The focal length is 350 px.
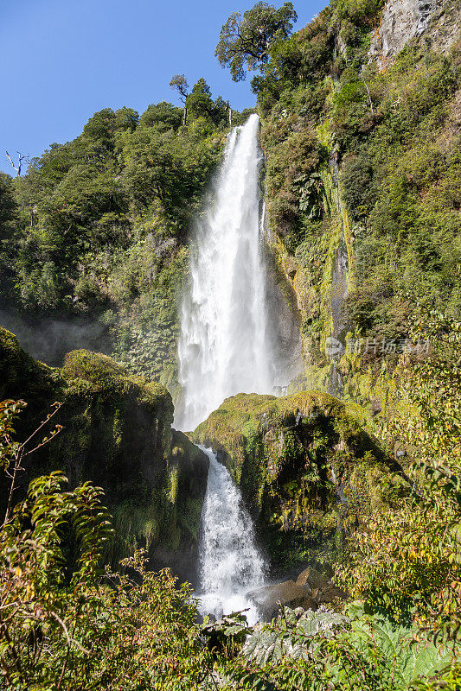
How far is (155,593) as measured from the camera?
4008 millimetres

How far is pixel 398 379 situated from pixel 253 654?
29.6 feet

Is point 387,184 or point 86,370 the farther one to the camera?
point 387,184

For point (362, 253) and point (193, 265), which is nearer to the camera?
point (362, 253)

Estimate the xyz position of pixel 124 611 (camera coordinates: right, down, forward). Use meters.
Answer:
(-1.04, 2.59, 3.43)

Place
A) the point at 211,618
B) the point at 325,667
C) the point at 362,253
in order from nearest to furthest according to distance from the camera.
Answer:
the point at 325,667
the point at 211,618
the point at 362,253

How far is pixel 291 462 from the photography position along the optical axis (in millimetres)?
11156

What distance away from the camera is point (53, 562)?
2182 millimetres

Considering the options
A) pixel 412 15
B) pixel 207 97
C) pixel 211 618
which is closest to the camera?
pixel 211 618

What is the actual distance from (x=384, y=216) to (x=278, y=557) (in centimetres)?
1276

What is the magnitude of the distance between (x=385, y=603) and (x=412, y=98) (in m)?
17.9

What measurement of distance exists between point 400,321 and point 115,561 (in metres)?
10.8

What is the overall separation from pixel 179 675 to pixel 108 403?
704 centimetres

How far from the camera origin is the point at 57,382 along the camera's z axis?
8.52m

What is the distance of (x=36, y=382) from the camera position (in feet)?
26.5

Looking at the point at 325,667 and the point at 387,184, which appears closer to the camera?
the point at 325,667

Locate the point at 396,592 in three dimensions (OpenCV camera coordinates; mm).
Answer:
(2339, 3491, 4953)

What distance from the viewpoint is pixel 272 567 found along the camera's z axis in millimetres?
10773

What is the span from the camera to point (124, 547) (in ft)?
28.5

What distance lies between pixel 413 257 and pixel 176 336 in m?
15.5

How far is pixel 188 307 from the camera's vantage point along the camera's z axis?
2397cm

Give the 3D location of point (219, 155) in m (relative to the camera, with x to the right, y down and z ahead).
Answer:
(-0.88, -14.95, 27.56)

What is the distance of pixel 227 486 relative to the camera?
1169 cm
